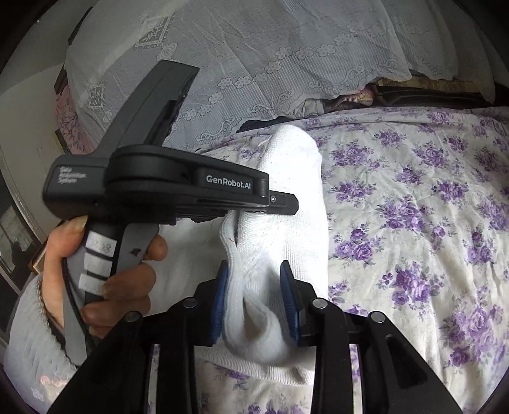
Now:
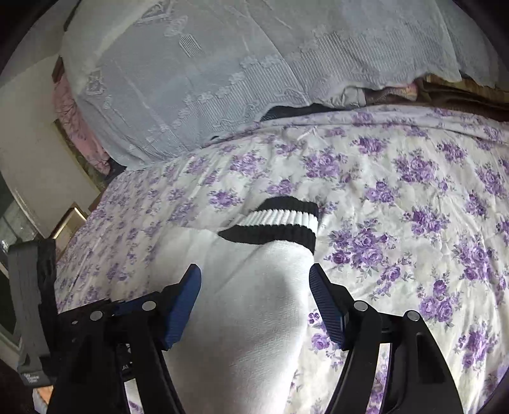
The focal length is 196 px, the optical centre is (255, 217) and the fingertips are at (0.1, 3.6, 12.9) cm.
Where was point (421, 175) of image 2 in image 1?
[354, 159]
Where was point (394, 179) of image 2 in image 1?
[329, 165]
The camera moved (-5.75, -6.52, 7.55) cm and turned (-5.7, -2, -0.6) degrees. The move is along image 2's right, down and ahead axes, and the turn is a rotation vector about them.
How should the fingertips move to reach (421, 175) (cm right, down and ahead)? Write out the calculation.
Match in image 1: (354, 159)
Lens distortion: too large to triangulate
Estimated depth ≈ 20.2 cm
Right of the camera ≈ 23.8 cm
Down from the camera ≈ -6.0 cm
From the fingertips = (right, down, depth) - fingertips = (23.8, -6.0, 20.2) - (0.1, 3.6, 12.9) = (23.7, -9.6, 7.3) cm
Would the fingertips close on that exact spot? no
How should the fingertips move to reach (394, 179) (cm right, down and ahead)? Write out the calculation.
Match in image 1: (329, 165)
Lens distortion: too large to triangulate
Estimated depth ≈ 22.6 cm
Right of the camera ≈ 19.8 cm
Down from the camera ≈ -5.4 cm
From the fingertips = (right, down, depth) - fingertips = (19.8, -5.4, 22.6) - (0.1, 3.6, 12.9) = (19.7, -9.0, 9.7) cm
Would the fingertips close on that exact spot? no
